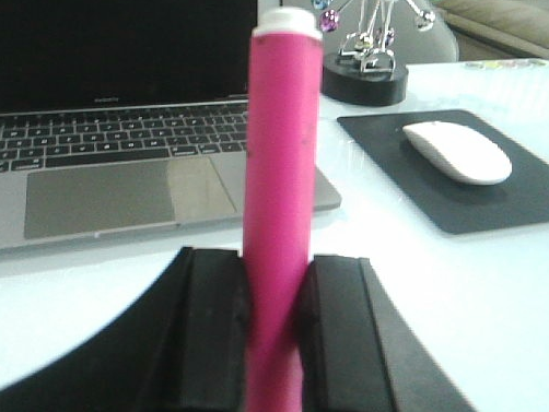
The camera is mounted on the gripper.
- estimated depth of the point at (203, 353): 0.086 m
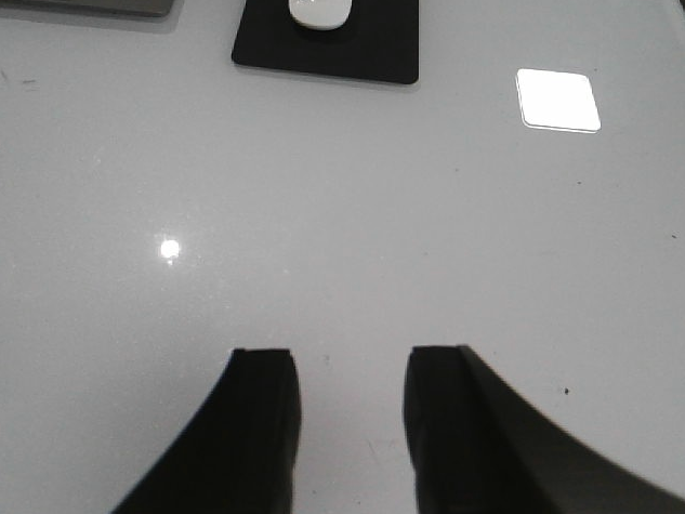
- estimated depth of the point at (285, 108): 0.436 m
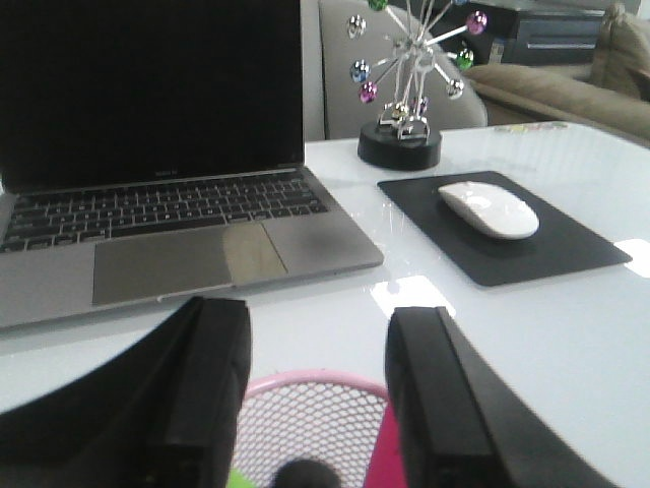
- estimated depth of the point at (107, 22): 0.462 m
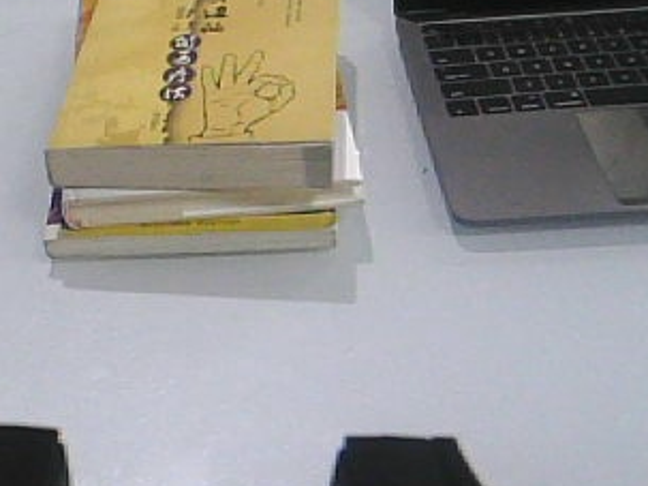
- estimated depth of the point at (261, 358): 0.496 m
